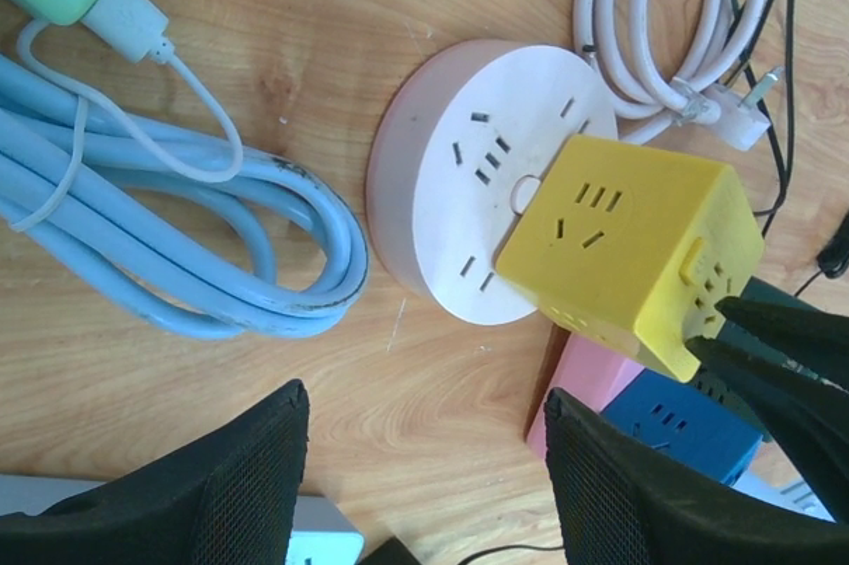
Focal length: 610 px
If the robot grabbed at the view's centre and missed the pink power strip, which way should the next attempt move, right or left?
right
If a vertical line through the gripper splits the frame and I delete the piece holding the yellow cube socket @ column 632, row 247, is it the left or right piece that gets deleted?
right
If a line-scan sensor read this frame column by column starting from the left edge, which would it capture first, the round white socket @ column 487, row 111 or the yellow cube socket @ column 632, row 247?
the round white socket
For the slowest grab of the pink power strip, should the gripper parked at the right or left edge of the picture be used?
left
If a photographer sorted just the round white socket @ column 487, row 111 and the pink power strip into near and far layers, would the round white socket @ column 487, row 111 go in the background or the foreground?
the foreground
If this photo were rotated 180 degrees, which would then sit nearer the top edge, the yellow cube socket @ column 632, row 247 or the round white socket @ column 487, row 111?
the yellow cube socket
